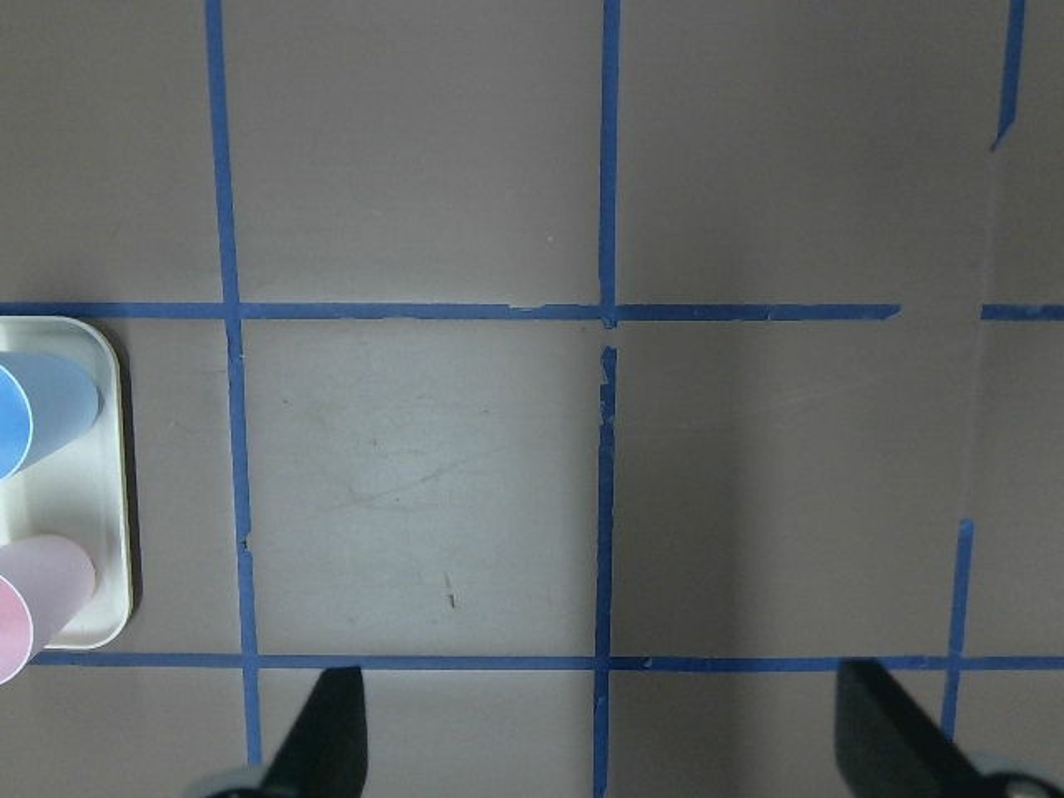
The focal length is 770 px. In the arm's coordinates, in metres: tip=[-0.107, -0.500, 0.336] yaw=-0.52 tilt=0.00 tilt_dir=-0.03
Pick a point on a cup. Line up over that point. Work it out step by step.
Cup: at (45, 572)
Spot straight below the gripper: (557, 431)
Offset right in the picture: about -0.311 m
Offset up in the picture: about -0.073 m
Picture right, in the arm's axes = (cos(yaw), sin(yaw)) = (cos(-0.52), sin(-0.52)) = (0.868, -0.497)
Picture up, in the arm's axes = (-sin(yaw), cos(yaw)) = (0.497, 0.868)
Move = offset right * picture right + offset up * picture up = -0.311 * (0.868, -0.497) + (-0.073) * (0.497, 0.868) = (-0.306, 0.091) m
Target = tip + move = (-0.107, -0.500) + (-0.306, 0.091) = (-0.413, -0.409) m
Length of the move = sqrt((-0.306)^2 + 0.091^2) = 0.319 m
Lined up to begin with (within 0.02 m)? 0.319 >= 0.02, so no
